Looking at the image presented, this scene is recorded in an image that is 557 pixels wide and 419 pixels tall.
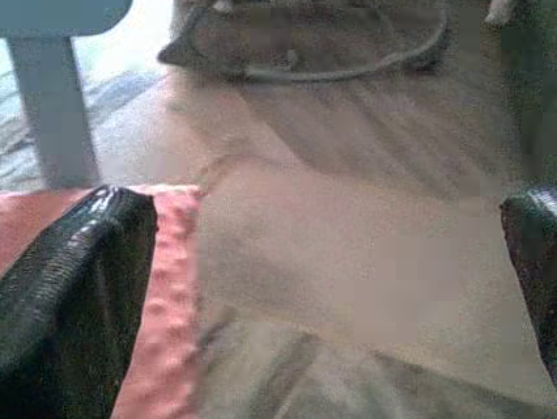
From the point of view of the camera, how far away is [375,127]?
959 millimetres

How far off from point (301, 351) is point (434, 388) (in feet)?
0.552

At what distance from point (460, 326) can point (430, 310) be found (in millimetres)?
43

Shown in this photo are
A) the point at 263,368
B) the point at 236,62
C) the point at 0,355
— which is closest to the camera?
the point at 0,355

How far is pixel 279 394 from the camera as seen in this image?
66.0 centimetres

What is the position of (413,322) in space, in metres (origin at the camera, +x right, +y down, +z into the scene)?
(0.180, 0.150, 0.720)

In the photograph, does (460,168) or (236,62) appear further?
(236,62)

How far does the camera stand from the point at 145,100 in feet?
3.345

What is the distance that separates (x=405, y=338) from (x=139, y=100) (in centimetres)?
65.5

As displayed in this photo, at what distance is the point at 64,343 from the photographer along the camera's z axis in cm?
6.6

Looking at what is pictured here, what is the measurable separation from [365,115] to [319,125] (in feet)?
0.296

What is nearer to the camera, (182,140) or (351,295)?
(351,295)

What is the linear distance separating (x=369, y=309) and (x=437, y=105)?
0.462m

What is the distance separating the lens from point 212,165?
0.901 metres

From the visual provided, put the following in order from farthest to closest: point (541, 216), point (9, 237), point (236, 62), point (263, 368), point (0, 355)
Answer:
point (236, 62), point (263, 368), point (9, 237), point (541, 216), point (0, 355)

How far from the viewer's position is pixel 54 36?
0.374m

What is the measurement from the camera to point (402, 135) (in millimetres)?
943

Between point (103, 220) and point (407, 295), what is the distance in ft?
2.312

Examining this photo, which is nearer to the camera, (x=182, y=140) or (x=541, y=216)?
(x=541, y=216)

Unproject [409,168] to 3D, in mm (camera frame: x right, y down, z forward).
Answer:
(219, -69, 889)

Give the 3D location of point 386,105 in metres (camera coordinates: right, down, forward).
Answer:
(0.205, -0.199, 1.004)

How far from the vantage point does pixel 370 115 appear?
983mm

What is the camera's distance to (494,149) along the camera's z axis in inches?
35.70
